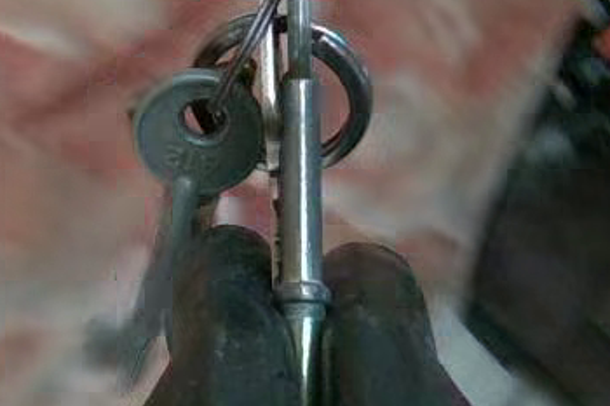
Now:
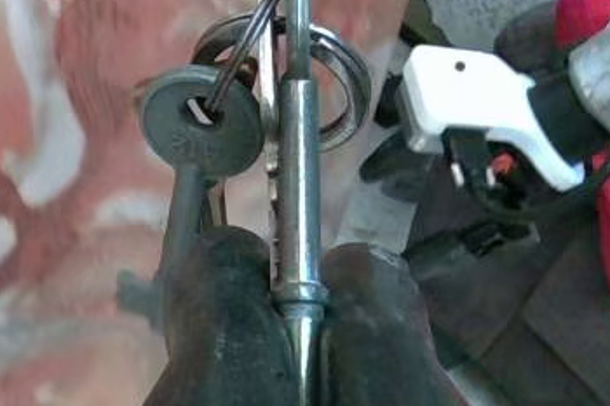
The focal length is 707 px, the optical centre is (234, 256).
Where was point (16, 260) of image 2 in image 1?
hidden
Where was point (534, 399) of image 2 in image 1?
[598, 400]
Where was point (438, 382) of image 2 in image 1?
on the gripper
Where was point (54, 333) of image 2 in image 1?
hidden
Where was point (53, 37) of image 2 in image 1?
hidden
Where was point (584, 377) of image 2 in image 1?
out of view
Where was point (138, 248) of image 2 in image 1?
hidden
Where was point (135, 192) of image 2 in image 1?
hidden
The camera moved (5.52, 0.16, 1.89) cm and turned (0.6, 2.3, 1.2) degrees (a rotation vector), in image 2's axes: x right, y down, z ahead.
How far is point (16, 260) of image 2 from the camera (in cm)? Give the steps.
Same point in image 1: hidden, so can't triangulate
Depth by eye ≈ 21.1 cm
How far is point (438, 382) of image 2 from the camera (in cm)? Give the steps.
Same point in image 1: it moves with the camera, so can't triangulate
Depth by eye ≈ 6.9 cm
